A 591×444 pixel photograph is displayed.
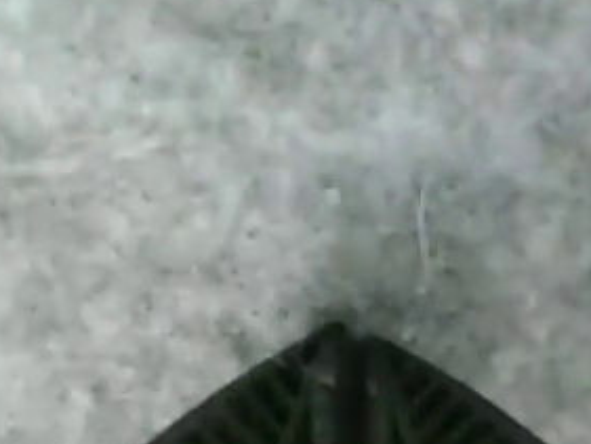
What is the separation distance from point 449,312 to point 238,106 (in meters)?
0.035

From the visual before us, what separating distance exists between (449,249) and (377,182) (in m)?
0.012

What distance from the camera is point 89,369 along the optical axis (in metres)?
0.119

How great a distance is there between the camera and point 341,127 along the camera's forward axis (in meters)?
0.107

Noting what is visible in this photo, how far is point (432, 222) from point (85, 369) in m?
0.046

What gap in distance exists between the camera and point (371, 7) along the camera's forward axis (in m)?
0.103

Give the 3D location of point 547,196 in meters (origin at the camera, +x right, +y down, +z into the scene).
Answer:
(0.029, -0.003, 0.108)

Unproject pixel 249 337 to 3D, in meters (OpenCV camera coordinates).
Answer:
(-0.005, 0.014, 0.116)

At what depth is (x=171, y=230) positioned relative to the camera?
0.113m

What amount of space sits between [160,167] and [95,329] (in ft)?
0.072

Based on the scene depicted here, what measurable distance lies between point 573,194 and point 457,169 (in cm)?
1.4

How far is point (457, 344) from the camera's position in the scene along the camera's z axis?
0.115 metres

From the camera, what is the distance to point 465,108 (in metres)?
0.106

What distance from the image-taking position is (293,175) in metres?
0.110

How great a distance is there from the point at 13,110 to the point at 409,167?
0.145ft

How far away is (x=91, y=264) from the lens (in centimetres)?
11.5

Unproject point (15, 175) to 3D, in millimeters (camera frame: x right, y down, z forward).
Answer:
(-31, -5, 112)

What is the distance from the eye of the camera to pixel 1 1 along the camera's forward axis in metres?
0.106
